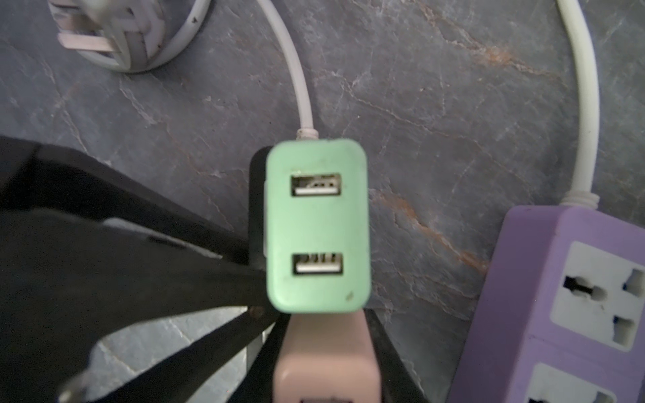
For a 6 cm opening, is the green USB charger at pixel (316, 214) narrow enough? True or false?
true
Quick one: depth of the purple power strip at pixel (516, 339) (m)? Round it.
0.10
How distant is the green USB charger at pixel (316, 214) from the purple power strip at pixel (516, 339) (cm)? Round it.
11
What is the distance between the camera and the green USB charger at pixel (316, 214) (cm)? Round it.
6
